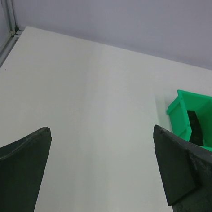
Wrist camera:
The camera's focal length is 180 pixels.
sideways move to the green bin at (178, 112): right: 219 mm
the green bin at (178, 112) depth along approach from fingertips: 229 mm
